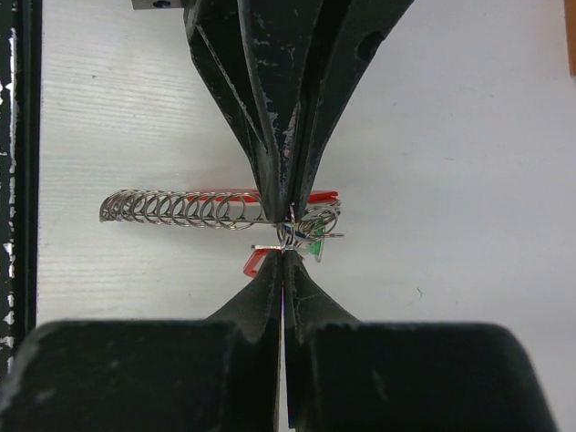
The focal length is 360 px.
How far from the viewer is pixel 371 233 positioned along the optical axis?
304 mm

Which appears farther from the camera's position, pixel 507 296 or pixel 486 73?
pixel 507 296

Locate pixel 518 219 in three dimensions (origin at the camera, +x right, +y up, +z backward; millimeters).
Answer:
(220, -3, -337)

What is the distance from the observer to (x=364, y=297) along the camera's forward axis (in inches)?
12.06

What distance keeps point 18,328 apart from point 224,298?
0.145 meters

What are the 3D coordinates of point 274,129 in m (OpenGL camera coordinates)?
(-0.004, 0.026, -0.108)

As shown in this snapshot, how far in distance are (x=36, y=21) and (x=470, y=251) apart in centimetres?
38.7

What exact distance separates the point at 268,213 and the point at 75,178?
0.580 feet

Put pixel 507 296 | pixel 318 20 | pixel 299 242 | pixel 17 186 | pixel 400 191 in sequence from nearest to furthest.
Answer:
pixel 318 20
pixel 299 242
pixel 17 186
pixel 400 191
pixel 507 296

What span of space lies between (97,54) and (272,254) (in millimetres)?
214

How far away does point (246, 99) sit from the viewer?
0.407 ft

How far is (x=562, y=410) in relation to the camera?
1.200 feet

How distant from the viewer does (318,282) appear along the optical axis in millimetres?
296

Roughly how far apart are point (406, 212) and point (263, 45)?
0.254 meters

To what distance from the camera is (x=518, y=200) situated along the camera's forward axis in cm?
33.6

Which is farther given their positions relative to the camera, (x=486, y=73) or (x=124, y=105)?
(x=486, y=73)

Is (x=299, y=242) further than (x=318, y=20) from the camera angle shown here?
Yes

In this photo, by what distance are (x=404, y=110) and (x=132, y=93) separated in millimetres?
217

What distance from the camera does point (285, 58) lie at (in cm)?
8.9

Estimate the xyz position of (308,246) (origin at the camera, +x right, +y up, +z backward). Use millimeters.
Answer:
(9, -13, -157)

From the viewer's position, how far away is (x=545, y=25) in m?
0.329

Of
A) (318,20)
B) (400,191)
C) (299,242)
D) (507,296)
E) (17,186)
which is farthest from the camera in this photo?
(507,296)

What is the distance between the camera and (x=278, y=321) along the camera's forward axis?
0.263 ft
